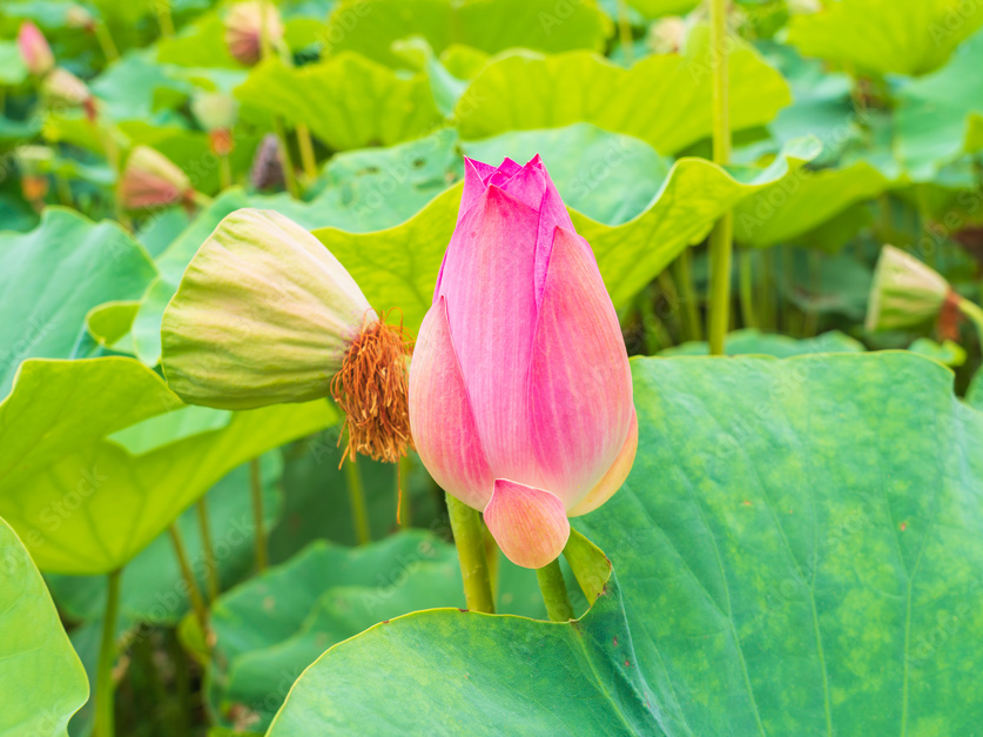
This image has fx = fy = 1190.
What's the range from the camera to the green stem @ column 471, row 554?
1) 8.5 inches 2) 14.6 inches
2
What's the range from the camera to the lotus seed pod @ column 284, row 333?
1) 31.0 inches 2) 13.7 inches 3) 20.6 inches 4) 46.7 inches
2
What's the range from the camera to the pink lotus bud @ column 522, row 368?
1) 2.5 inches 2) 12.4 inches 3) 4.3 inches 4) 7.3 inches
2
